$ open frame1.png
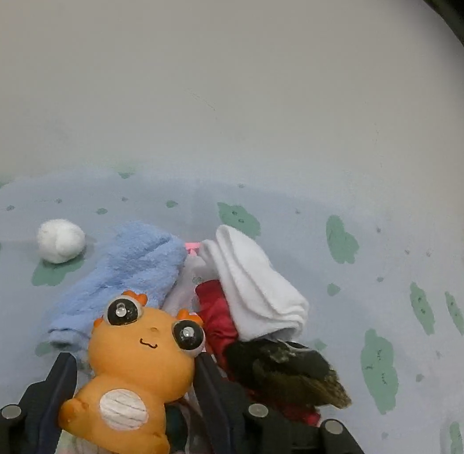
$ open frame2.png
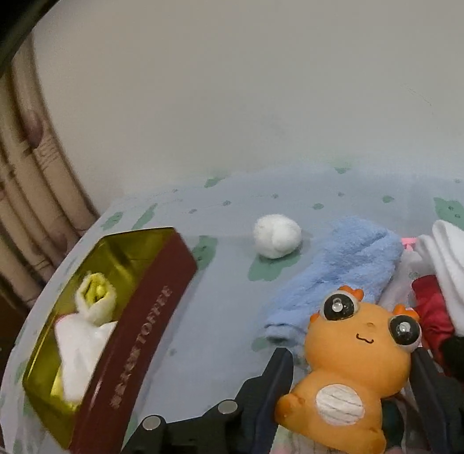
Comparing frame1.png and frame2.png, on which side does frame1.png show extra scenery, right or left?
right
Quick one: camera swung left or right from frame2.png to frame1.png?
right
